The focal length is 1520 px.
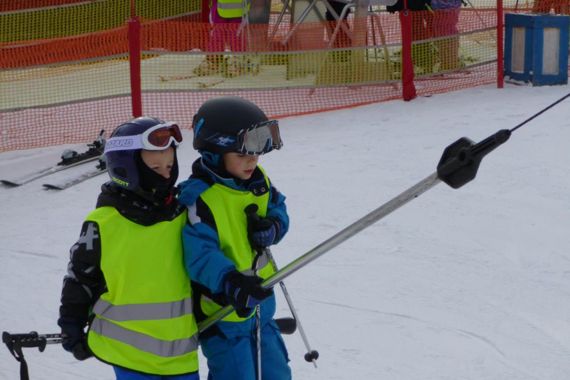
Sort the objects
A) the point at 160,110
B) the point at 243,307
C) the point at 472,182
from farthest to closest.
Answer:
1. the point at 160,110
2. the point at 472,182
3. the point at 243,307

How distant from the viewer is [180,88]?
62.3ft

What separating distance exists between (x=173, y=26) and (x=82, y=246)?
1239 cm

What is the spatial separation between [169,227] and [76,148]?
34.0 feet

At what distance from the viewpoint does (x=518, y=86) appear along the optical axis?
58.6ft

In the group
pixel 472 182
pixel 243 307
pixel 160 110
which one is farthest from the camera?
pixel 160 110

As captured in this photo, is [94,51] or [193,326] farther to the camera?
[94,51]

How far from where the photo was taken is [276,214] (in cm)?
590

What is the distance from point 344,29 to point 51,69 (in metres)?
4.08

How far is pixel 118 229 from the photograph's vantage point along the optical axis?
5.21 metres

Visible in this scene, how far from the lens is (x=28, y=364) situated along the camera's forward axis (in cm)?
818

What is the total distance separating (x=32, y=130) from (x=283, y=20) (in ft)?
20.5

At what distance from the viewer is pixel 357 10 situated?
18.2 metres

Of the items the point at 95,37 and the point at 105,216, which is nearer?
the point at 105,216

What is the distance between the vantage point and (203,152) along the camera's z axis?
5.73m

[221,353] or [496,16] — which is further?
[496,16]

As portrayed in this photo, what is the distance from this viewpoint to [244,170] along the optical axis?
5.63m

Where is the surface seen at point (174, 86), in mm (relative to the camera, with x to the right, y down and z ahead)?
(-1387, -1302, 18984)

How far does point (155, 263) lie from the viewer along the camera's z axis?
5.31 metres

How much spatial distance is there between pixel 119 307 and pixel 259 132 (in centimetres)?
83

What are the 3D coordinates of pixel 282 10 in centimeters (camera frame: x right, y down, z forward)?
(-3, -238, 2003)

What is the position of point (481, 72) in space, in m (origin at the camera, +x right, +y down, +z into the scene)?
(2.47, -1.48, 19.11)

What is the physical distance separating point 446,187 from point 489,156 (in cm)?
134
